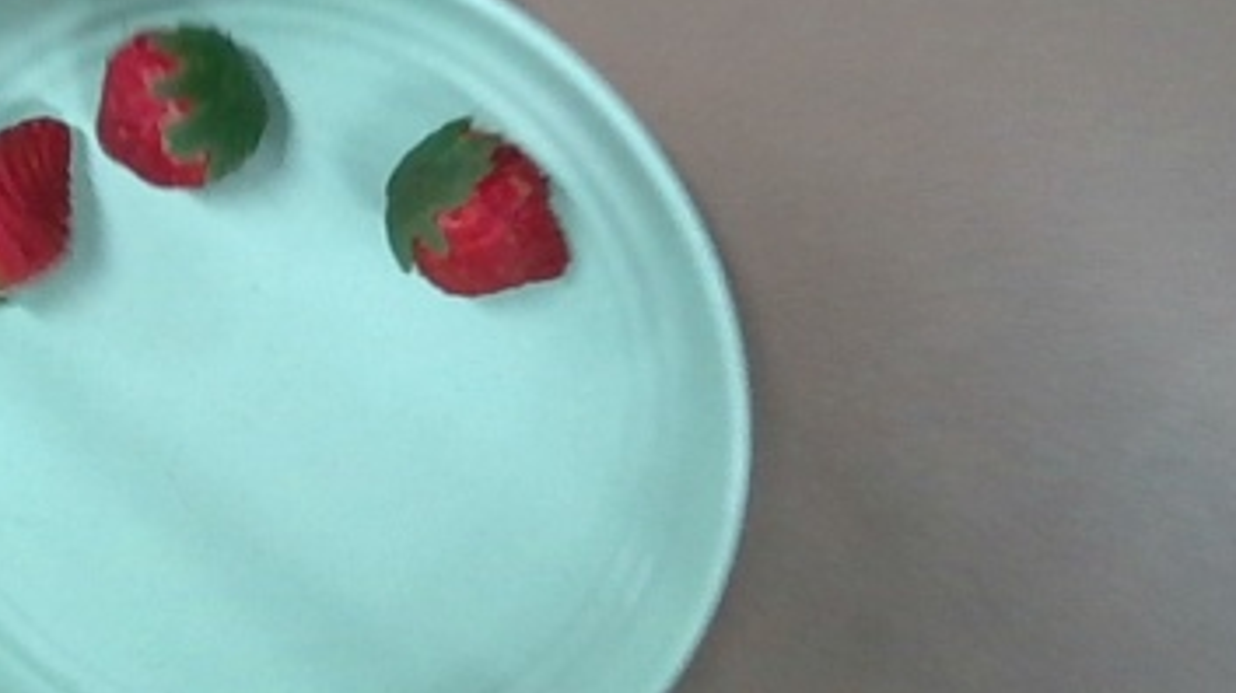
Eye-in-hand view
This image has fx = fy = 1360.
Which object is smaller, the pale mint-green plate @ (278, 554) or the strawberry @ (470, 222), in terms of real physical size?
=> the strawberry
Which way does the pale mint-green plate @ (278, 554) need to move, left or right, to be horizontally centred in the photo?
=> right
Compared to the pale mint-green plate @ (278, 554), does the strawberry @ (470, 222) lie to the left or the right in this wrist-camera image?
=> right
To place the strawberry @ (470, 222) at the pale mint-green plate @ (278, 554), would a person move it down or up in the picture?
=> down
